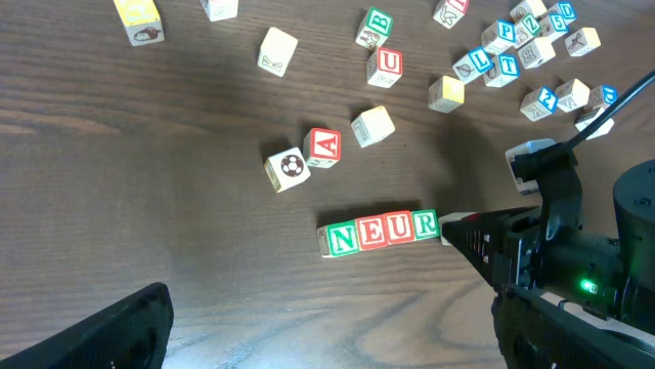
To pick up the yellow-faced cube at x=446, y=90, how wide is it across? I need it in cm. approximately 4.0 cm
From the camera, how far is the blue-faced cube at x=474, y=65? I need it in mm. approximately 412 mm
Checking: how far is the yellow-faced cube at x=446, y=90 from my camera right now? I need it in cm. approximately 38.5 cm
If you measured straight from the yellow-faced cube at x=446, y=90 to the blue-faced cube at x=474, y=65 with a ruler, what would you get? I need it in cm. approximately 6.6 cm
